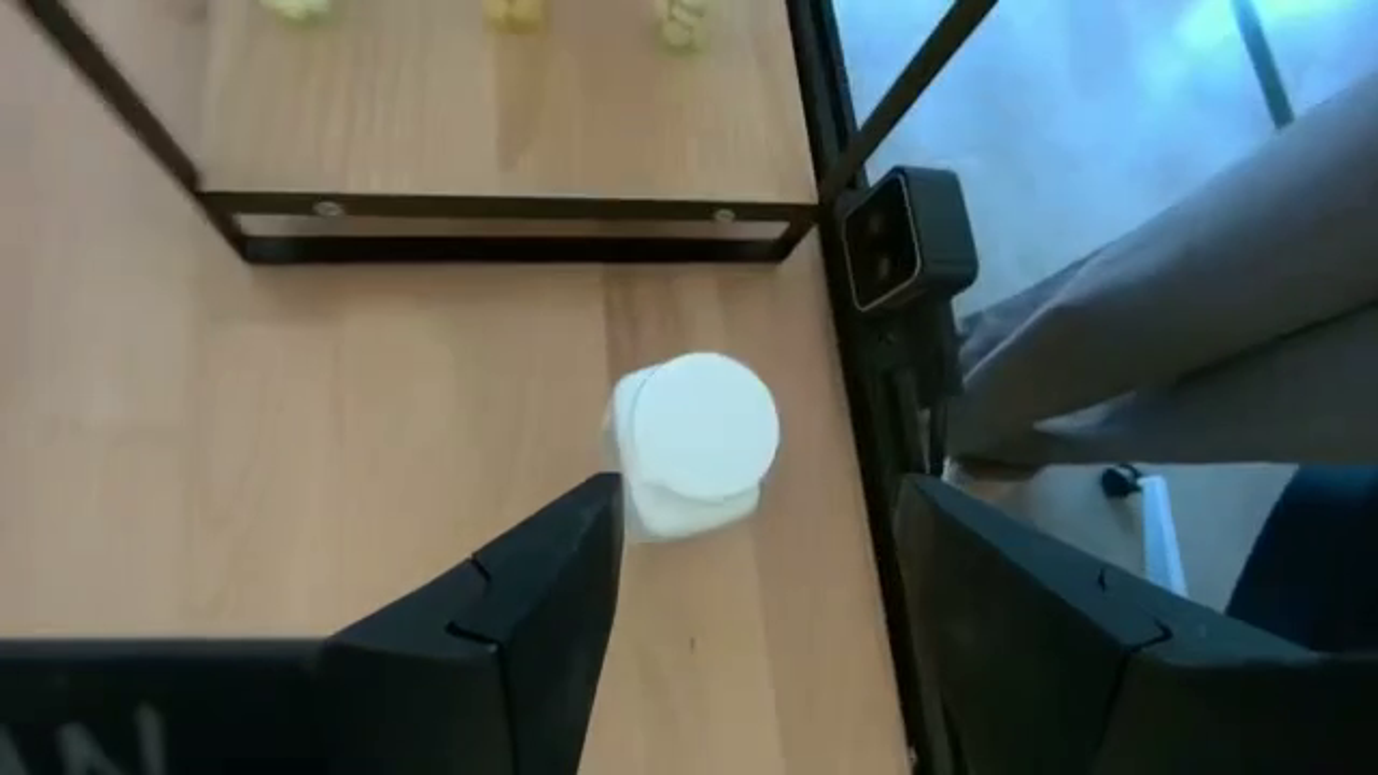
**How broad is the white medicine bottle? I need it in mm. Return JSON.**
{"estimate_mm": 44}

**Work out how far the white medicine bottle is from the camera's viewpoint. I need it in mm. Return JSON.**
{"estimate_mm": 181}

